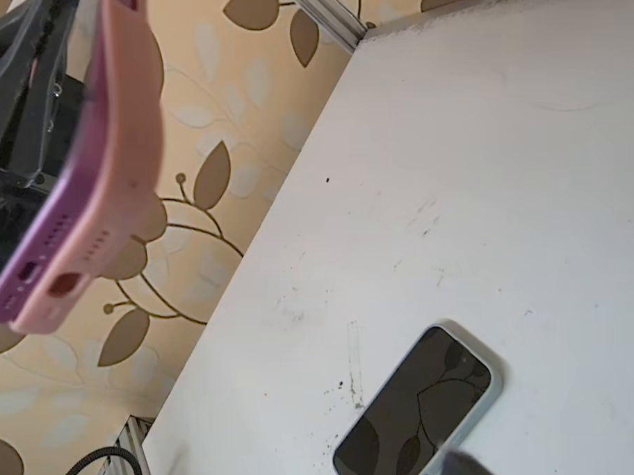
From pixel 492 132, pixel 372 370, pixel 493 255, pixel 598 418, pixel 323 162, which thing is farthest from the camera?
pixel 323 162

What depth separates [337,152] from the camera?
2.212 feet

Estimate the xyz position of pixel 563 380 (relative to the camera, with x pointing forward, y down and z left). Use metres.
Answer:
(0.351, 0.084, -0.150)

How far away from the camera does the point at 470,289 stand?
0.427 m

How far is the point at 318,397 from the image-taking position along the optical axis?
48.6 centimetres

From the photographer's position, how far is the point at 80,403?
691mm

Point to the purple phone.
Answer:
(23, 280)

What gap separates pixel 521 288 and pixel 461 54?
11.65 inches

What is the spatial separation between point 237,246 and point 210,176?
0.407 feet

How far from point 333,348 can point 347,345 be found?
0.019 meters

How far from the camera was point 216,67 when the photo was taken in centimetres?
72.2

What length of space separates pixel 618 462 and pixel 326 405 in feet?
0.743

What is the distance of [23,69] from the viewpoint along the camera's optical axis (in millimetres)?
179

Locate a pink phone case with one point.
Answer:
[131, 99]

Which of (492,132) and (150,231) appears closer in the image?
(492,132)

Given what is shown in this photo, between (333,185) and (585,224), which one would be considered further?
(333,185)

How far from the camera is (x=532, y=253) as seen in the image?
0.408 metres

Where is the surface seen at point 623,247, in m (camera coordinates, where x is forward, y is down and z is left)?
(0.365, 0.005, -0.192)

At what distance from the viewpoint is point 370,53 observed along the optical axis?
2.427 ft
